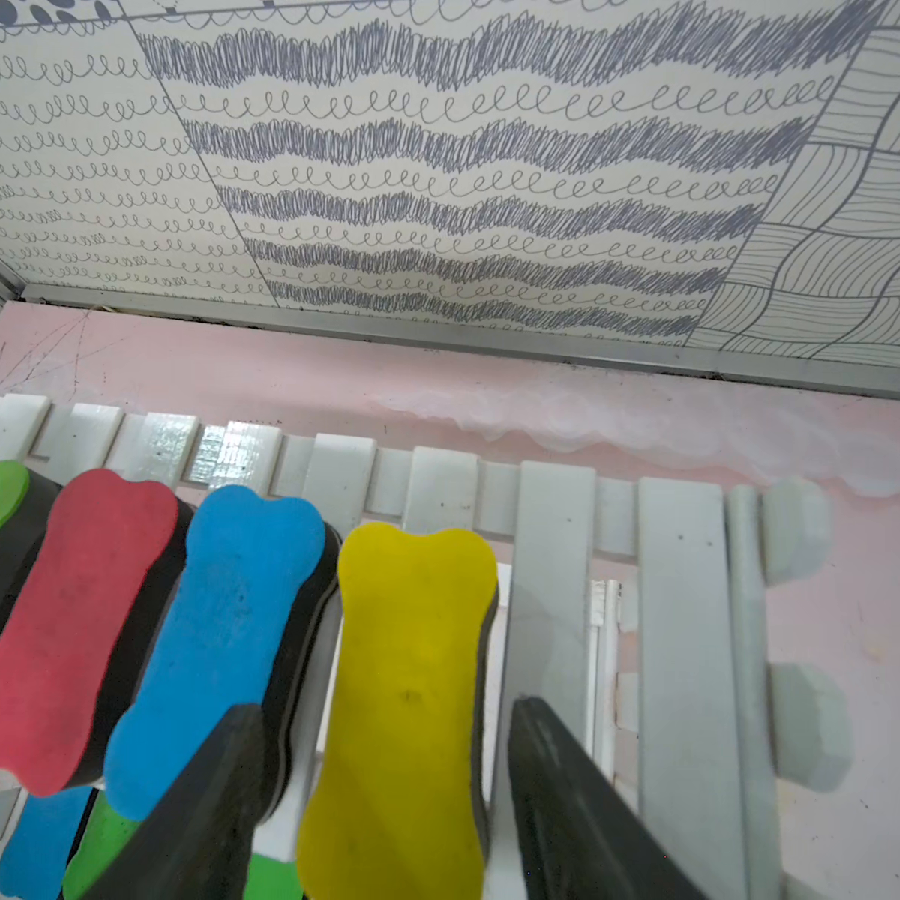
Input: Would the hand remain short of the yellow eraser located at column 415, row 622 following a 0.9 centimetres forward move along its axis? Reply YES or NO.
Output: YES
